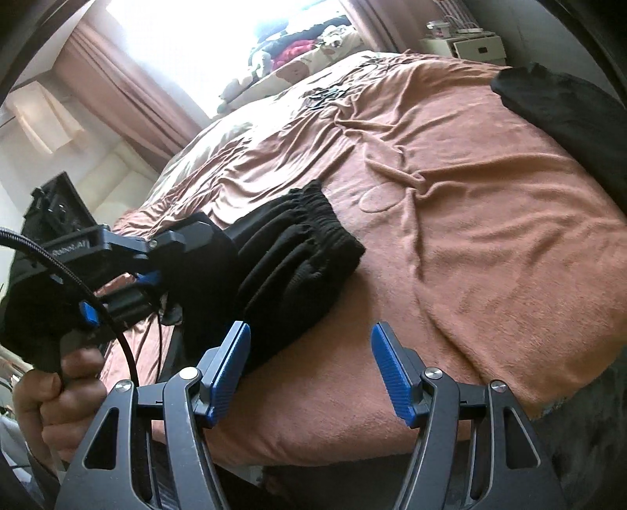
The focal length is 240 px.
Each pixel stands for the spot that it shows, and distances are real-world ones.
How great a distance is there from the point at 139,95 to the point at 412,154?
1.780 meters

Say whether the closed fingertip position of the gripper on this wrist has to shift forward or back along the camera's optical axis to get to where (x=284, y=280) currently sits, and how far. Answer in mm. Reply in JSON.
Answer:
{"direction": "forward", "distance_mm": 83}

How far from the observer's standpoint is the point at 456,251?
17.6 centimetres

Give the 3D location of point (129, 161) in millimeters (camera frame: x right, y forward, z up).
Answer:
(-1307, 1299, 760)

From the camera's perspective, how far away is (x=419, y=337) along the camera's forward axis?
0.158m

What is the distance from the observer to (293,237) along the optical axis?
22.9 centimetres

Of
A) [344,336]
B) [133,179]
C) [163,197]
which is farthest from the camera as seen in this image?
[133,179]

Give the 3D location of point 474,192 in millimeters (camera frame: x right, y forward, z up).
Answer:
(157, 193, 71)

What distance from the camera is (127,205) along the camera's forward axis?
1184mm

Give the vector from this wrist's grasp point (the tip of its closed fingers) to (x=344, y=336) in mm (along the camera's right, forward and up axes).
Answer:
(26, 64, -20)

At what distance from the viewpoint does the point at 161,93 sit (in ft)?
3.649

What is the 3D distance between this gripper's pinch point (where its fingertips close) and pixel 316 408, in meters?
0.081

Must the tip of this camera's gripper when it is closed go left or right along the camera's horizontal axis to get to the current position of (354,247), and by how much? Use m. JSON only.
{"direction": "right", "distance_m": 0.035}

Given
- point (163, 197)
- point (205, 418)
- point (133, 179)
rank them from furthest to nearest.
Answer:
point (133, 179)
point (163, 197)
point (205, 418)

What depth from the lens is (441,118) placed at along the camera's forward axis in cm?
29.0

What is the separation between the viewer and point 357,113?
436 mm

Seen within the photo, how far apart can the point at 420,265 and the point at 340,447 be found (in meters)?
0.153

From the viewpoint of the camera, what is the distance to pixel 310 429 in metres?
0.158

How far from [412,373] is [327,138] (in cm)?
46.9

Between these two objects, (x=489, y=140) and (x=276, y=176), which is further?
(x=276, y=176)

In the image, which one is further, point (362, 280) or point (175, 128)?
point (175, 128)

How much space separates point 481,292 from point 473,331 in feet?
0.103

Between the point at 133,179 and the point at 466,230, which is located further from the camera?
the point at 133,179

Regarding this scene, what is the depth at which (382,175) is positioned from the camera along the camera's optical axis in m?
0.280

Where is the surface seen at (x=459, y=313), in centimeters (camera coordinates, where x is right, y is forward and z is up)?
(10.4, 14.9, -3.3)

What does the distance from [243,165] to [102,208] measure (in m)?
1.156

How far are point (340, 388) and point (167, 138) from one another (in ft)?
5.927
